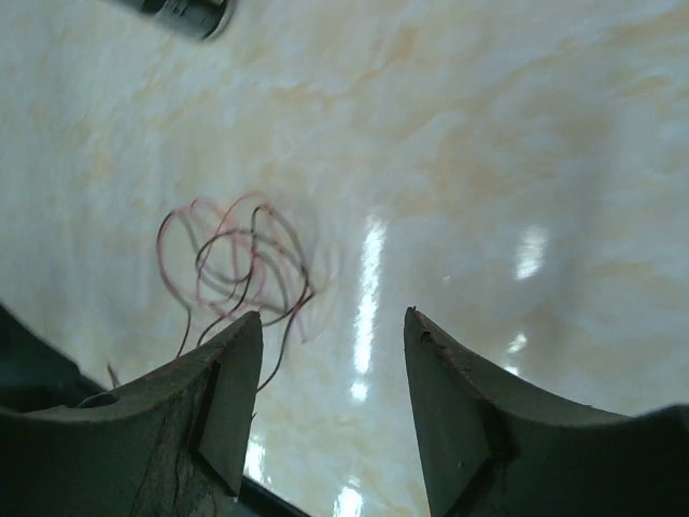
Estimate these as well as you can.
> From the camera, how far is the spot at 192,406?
7.5 centimetres
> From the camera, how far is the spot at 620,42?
16.2 centimetres
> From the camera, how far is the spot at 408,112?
21.4 centimetres
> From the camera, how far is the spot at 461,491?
8.1 centimetres
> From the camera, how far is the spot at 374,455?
23.2 centimetres
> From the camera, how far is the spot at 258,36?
27.1 centimetres
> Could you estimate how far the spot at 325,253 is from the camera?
24.6 centimetres
